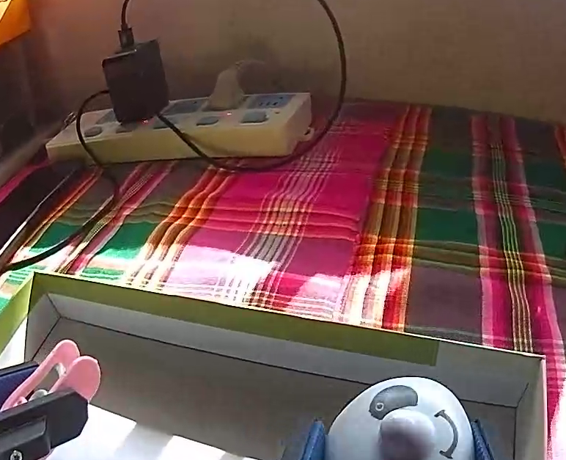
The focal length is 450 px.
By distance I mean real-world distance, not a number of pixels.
point (42,180) distance from point (366,340):
346 mm
point (541,85) distance from point (477,139):
95 mm
point (396,1) distance from point (128,177):
270 mm
